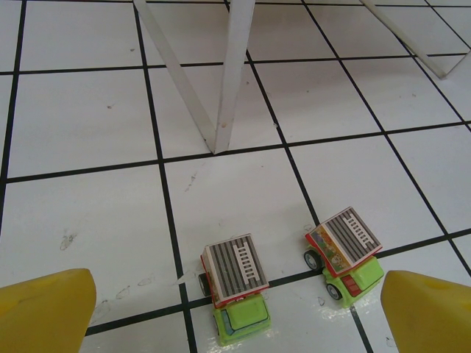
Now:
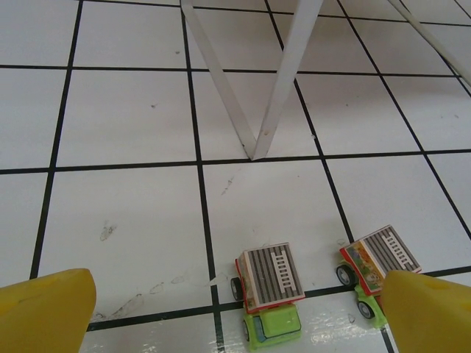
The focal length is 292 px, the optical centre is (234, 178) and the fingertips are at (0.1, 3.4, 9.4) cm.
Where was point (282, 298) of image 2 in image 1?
[246, 290]
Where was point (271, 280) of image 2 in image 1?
[234, 273]
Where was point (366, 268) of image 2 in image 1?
[329, 250]
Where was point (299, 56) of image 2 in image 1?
[244, 47]
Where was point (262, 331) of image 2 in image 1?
[229, 324]
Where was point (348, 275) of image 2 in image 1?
[315, 259]
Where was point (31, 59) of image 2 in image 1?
out of view
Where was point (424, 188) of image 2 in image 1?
[386, 167]
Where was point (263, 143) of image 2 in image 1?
[223, 136]
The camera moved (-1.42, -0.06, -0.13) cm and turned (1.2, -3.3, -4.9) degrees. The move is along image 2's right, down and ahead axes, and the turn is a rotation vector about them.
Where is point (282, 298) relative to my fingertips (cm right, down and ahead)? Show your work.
Same point in image 1: (246, 290)
Lens distortion: small
Corrected for the turn = (246, 290) rotated by (-1.2, 3.3, 4.9) degrees = (253, 299)
Disparity in x = 253 - 282 = -29 px
Pixels from centre = 253 - 234 = 19 px
Depth = (focal length * move right - pixels from centre * move ahead) / disparity = (292 * (-1.42) - 19 * (-0.13)) / (-29) = (-414.64 - (-2.47)) / (-29) = -412.17 / (-29) = 14.2 cm
Right of the camera = (x - centre x) * depth / focal length = (282 - 234) * 14.2 / 292 = 2.3 cm
Down from the camera = (y - centre y) * depth / focal length = (298 - 178) * 14.2 / 292 = 5.8 cm
From the fingertips = (right, down, depth) - fingertips = (2.3, 5.8, 14.2) - (0.1, 3.4, 9.4) = (2.2, 2.4, 4.8) cm
Between the fingers? no
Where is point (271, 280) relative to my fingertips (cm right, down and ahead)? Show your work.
Same point in image 1: (234, 273)
Lens distortion: small
Corrected for the turn = (234, 273) rotated by (-1.2, 3.3, 4.9) degrees = (242, 280)
Disparity in x = 242 - 271 = -29 px
Pixels from centre = 242 - 234 = 8 px
Depth = (focal length * move right - pixels from centre * move ahead) / disparity = (292 * (-1.42) - 8 * (-0.13)) / (-29) = (-414.64 - (-1.04)) / (-29) = -413.6 / (-29) = 14.3 cm
Right of the camera = (x - centre x) * depth / focal length = (271 - 234) * 14.3 / 292 = 1.8 cm
Down from the camera = (y - centre y) * depth / focal length = (280 - 178) * 14.3 / 292 = 5.0 cm
From the fingertips = (right, down, depth) - fingertips = (1.8, 5.0, 14.3) - (0.1, 3.4, 9.4) = (1.7, 1.6, 4.9) cm
Between the fingers? no
